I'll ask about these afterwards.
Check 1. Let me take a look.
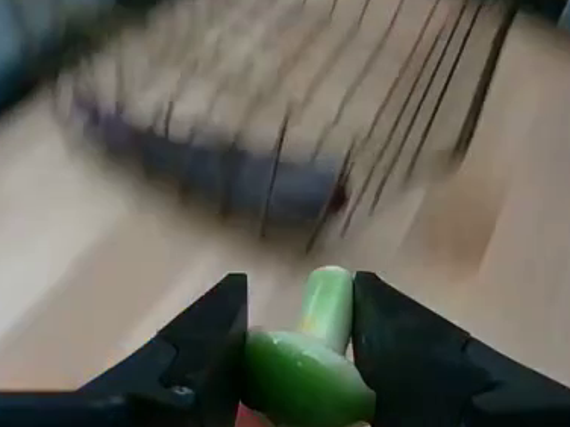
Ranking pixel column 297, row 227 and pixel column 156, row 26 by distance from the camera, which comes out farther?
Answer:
I'd go with pixel column 156, row 26.
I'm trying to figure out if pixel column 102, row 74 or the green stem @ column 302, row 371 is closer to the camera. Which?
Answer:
The nearer one is the green stem @ column 302, row 371.
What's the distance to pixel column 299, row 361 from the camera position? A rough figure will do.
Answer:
I'd estimate 9 cm.
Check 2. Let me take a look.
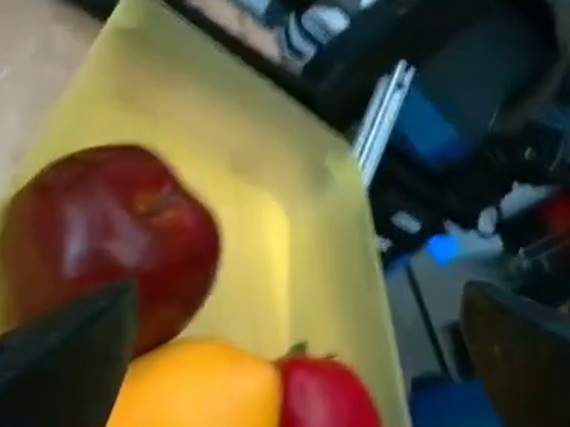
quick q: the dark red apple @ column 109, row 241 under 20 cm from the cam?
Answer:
Yes
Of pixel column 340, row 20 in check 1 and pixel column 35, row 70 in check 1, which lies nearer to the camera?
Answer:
It looks like pixel column 35, row 70 in check 1 is nearer.
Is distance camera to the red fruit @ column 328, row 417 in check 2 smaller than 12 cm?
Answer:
No
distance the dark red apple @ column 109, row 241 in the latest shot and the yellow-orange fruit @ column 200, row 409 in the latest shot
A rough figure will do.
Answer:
Roughly 6 cm.
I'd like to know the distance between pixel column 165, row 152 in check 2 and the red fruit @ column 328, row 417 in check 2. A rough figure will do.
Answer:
Roughly 19 cm in a straight line.
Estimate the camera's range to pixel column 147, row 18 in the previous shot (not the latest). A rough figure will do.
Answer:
Around 36 cm.
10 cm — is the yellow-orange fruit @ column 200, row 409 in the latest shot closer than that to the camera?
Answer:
No
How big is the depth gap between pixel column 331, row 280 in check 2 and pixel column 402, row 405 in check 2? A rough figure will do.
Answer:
Pixel column 331, row 280 in check 2 is farther by 8 cm.
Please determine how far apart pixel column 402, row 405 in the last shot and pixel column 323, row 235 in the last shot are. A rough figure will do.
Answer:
I'd say 13 cm.
